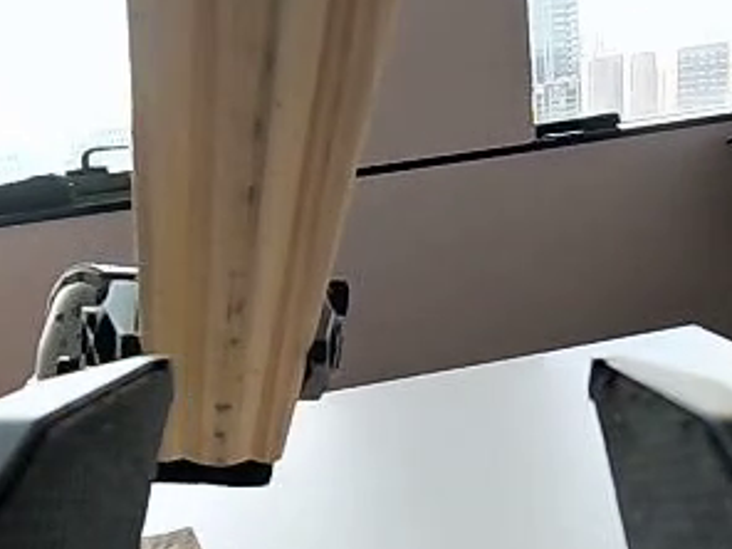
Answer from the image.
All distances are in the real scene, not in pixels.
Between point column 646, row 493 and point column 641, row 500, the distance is 0.002 meters.
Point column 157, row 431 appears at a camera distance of 0.099 meters.
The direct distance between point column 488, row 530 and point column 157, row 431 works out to 0.557 meters.
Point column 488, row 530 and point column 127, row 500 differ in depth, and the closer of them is point column 127, row 500.
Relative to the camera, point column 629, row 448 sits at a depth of 0.089 meters.
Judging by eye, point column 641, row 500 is 0.085 meters from the camera.
